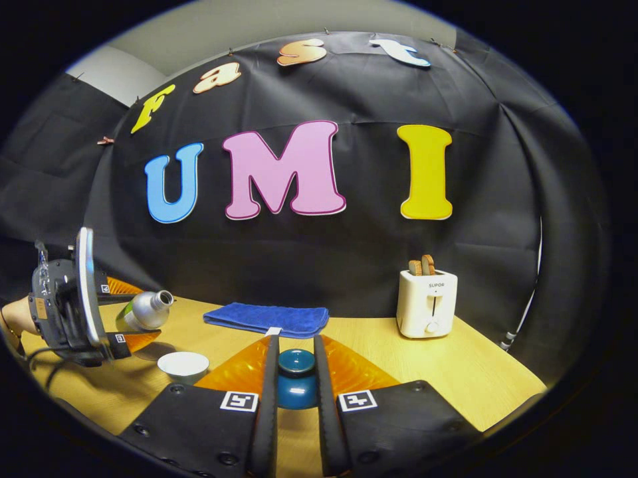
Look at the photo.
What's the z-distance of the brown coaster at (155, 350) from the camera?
About 29.7 centimetres.

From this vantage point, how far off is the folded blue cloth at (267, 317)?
About 59.2 centimetres.

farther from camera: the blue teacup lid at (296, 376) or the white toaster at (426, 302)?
The white toaster.

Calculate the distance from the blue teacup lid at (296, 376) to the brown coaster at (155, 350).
About 43.9 centimetres.

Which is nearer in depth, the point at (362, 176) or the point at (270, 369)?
The point at (270, 369).

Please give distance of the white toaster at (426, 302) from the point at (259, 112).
About 80.0 centimetres.

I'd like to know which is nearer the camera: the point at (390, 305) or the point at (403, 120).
The point at (403, 120).

